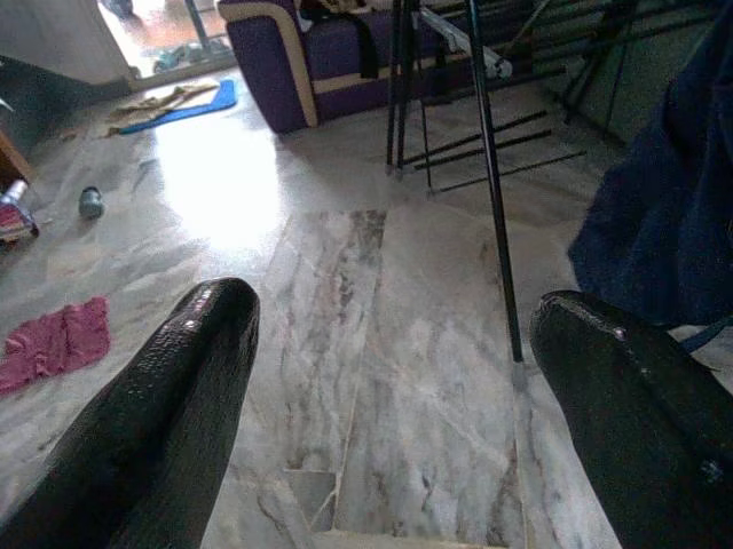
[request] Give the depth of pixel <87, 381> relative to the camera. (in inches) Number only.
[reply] 40.3
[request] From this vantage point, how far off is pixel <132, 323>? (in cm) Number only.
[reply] 113.4
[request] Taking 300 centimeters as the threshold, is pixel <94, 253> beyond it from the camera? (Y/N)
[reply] N
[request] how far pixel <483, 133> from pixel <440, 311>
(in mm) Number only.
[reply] 434
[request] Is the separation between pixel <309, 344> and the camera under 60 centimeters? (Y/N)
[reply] N
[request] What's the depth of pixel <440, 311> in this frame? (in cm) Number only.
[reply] 102.4
